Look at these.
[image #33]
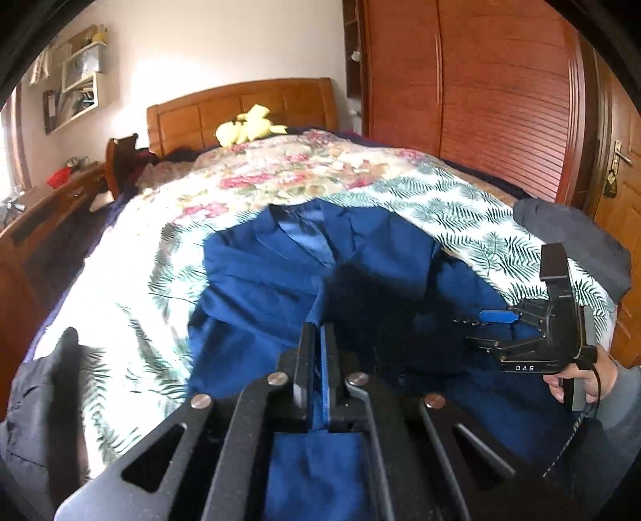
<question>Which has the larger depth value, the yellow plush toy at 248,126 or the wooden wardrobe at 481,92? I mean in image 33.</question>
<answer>yellow plush toy</answer>
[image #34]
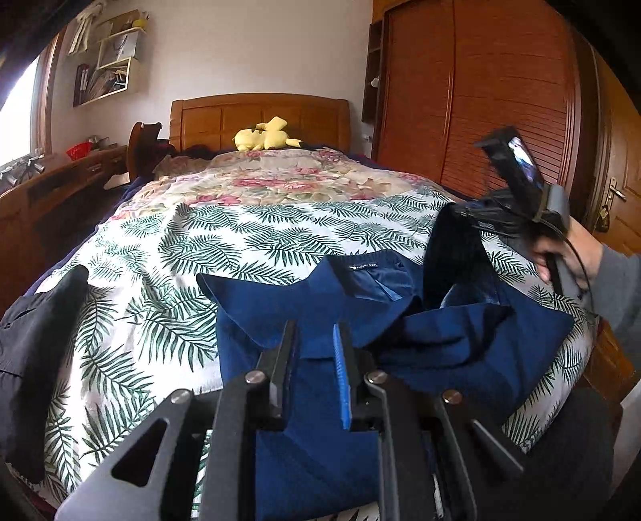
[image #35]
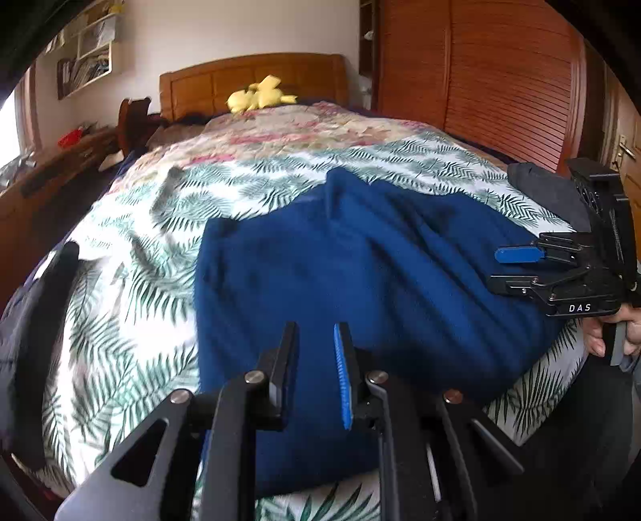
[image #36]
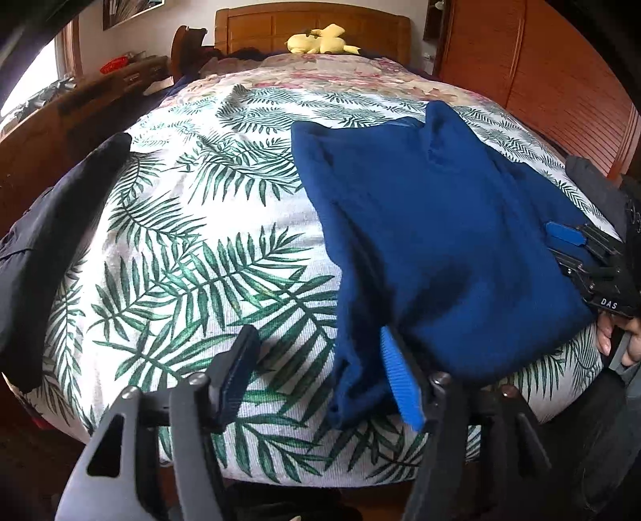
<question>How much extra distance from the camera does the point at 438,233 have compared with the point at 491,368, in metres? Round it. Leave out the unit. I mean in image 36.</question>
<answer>0.05</answer>
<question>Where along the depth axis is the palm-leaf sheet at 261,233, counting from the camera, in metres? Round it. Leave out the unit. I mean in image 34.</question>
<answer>0.55</answer>
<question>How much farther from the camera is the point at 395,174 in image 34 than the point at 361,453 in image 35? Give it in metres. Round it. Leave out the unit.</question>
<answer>0.93</answer>
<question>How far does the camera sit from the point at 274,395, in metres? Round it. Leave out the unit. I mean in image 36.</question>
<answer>0.10</answer>
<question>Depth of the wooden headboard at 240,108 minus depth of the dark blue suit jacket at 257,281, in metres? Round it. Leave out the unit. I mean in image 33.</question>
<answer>1.09</answer>
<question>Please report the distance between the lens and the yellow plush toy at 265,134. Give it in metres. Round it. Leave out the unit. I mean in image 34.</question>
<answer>1.54</answer>
